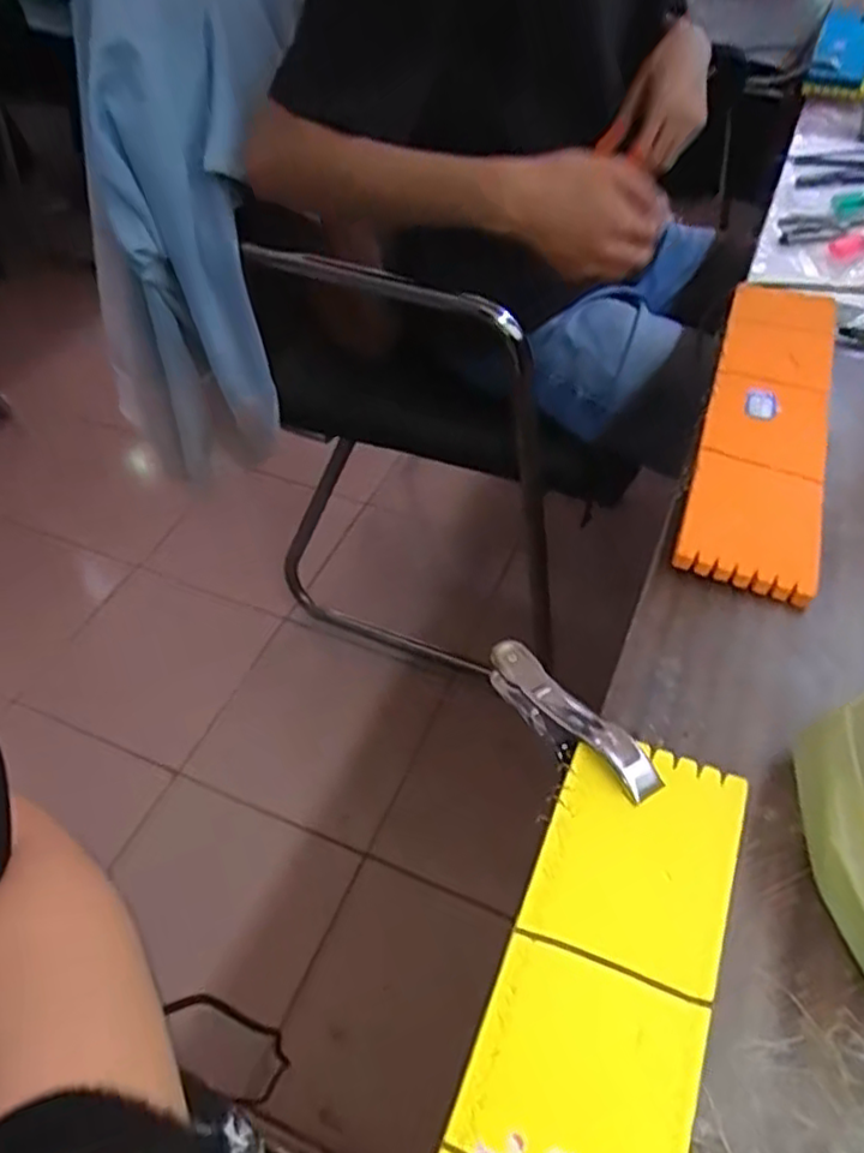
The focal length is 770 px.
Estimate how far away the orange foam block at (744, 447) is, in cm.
55.5
